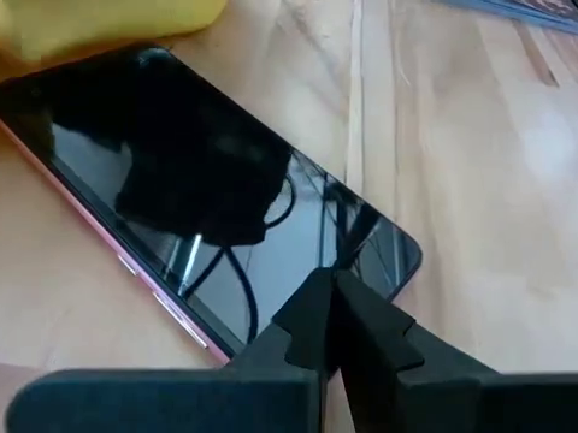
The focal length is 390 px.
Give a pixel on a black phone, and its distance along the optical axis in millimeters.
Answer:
(183,181), 136 millimeters

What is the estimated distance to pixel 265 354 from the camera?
0.062 metres

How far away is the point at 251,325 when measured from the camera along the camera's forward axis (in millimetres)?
111

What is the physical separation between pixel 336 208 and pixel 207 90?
0.250ft

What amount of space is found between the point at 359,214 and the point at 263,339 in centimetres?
8.8

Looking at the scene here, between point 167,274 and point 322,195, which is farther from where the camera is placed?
point 322,195

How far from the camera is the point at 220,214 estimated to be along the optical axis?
5.22 inches

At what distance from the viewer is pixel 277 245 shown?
0.131 meters

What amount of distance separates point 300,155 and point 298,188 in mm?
18

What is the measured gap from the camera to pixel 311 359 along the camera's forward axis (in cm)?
6.1

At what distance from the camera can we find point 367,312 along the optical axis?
7.9 cm

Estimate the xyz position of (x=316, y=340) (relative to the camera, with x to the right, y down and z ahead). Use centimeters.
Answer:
(0.5, 2.1, 6.6)

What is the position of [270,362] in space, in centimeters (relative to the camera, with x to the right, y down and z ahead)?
(-0.3, 2.2, 5.9)

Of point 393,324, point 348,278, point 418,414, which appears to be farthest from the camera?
point 348,278

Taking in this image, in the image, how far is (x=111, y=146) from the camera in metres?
0.138

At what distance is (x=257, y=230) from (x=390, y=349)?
7.6 cm

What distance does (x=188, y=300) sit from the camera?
0.112 metres

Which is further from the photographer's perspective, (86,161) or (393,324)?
(86,161)
